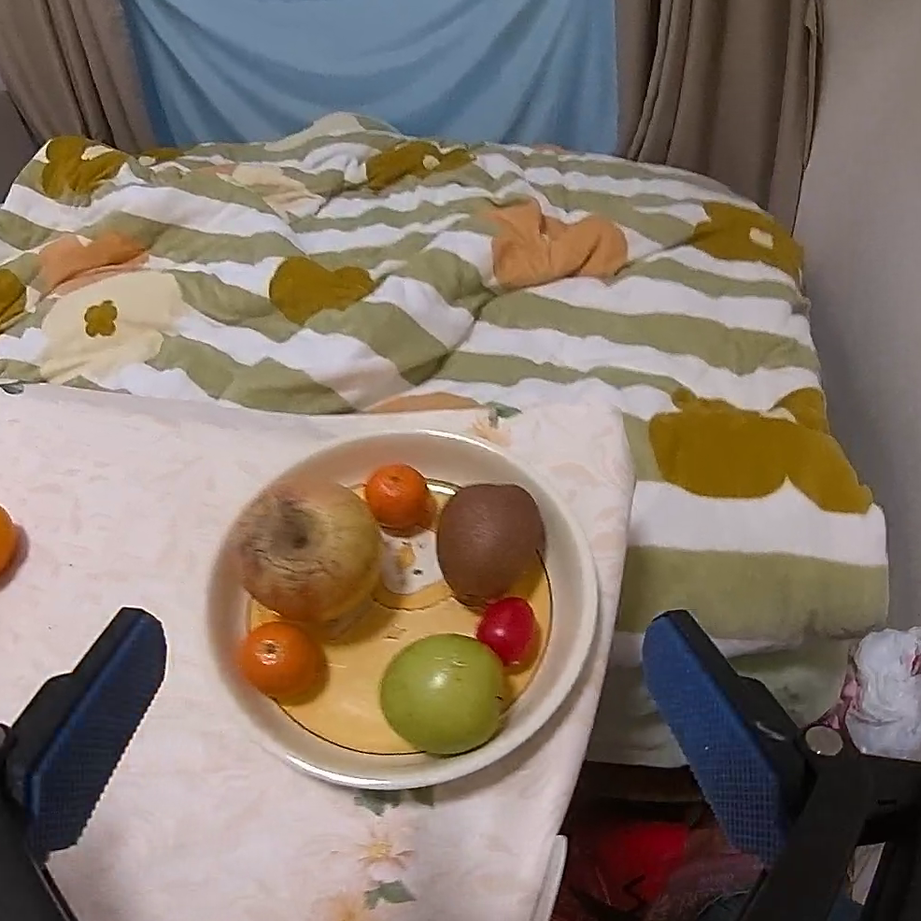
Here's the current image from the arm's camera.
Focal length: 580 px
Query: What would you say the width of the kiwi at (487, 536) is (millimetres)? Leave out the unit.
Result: 58
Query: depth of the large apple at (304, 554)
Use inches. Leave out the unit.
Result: 10.1
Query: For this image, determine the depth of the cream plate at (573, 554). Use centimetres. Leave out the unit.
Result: 27.6
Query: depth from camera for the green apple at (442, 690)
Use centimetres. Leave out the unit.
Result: 22.2
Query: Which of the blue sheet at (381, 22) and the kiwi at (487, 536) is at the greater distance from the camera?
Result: blue sheet
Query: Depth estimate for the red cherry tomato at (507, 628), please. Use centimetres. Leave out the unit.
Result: 25.7
